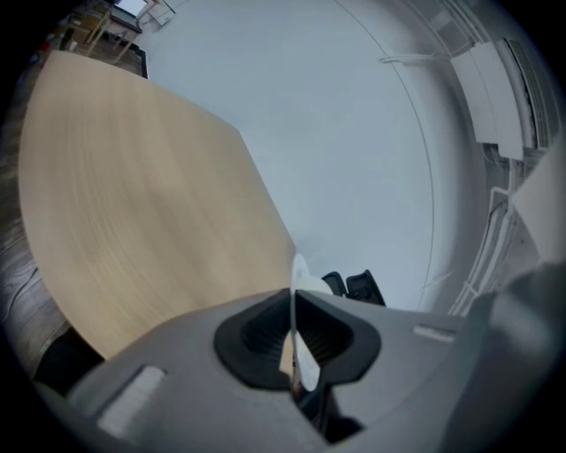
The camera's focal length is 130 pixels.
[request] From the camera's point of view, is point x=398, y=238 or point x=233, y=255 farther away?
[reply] Comparing point x=233, y=255 with point x=398, y=238, the object at greater depth is point x=398, y=238.
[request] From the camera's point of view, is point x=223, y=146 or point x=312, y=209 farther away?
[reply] Comparing point x=312, y=209 with point x=223, y=146, the object at greater depth is point x=312, y=209.
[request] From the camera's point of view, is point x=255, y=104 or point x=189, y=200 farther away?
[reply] Comparing point x=189, y=200 with point x=255, y=104, the object at greater depth is point x=255, y=104.
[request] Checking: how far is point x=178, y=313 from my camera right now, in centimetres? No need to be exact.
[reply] From the look of it, point x=178, y=313 is 15 cm from the camera.
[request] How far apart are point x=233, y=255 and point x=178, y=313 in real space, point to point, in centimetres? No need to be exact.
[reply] The real-world distance between point x=233, y=255 and point x=178, y=313 is approximately 21 cm.
